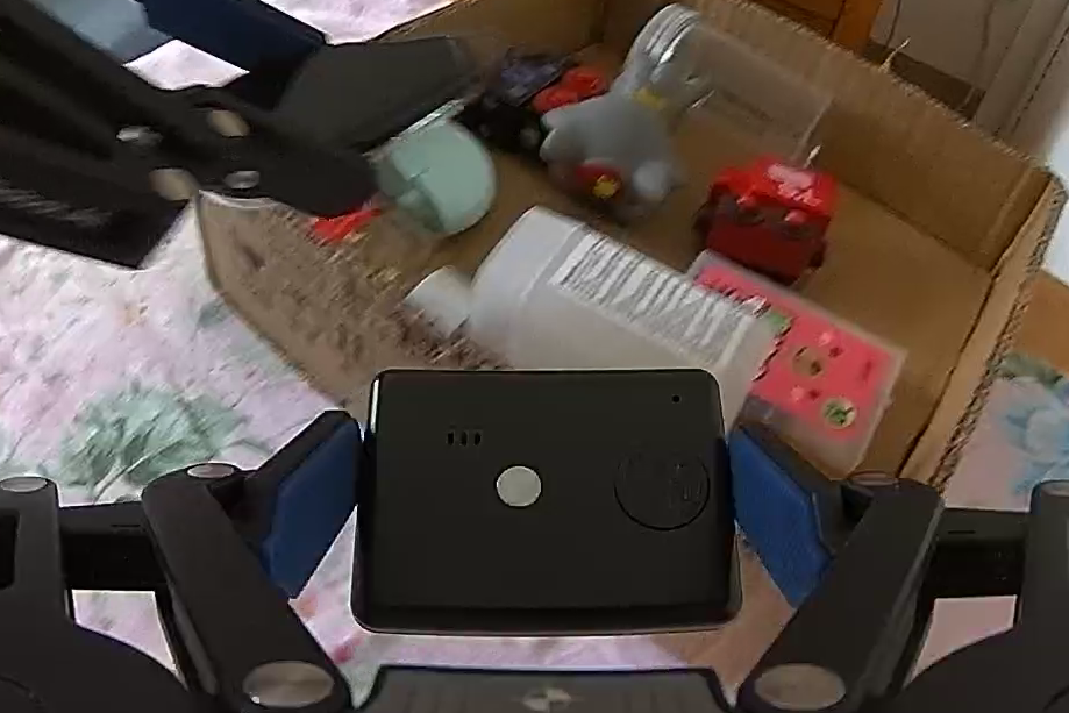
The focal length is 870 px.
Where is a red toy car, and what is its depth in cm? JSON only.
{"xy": [769, 211], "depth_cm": 33.5}
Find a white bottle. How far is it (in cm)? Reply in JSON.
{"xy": [612, 304], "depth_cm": 24.1}
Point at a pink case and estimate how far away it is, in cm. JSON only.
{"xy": [821, 368], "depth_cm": 29.3}
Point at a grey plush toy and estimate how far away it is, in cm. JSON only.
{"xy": [629, 135], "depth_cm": 33.5}
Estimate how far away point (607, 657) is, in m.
0.242
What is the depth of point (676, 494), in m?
0.133
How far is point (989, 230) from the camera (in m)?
0.364
